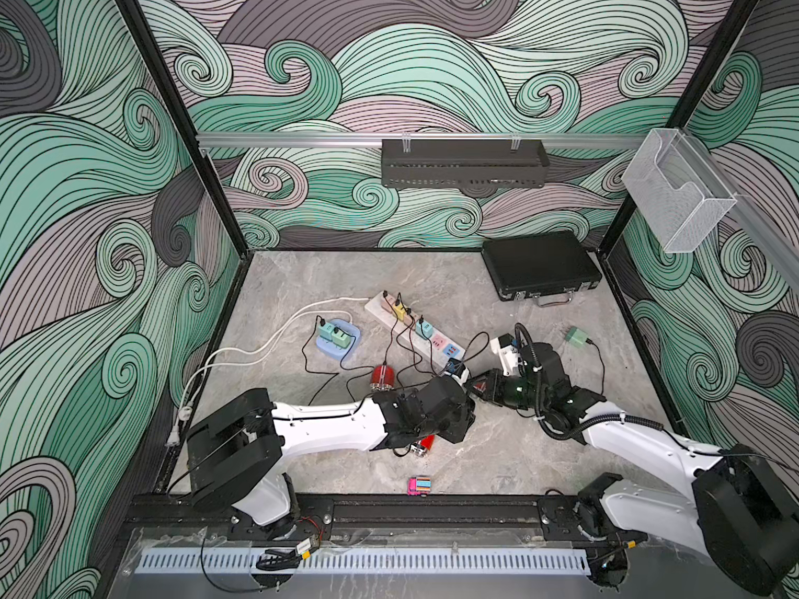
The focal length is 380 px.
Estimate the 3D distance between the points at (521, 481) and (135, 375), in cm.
83.9
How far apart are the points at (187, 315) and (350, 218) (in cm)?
52.6
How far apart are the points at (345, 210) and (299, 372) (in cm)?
50.5
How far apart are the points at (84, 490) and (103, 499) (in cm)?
5.5
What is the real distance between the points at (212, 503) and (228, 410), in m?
0.100
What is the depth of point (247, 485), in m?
0.444
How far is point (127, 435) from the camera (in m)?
0.768
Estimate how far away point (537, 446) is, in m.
0.848
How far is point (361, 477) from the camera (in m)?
0.808
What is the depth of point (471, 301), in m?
1.115
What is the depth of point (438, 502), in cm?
78.2
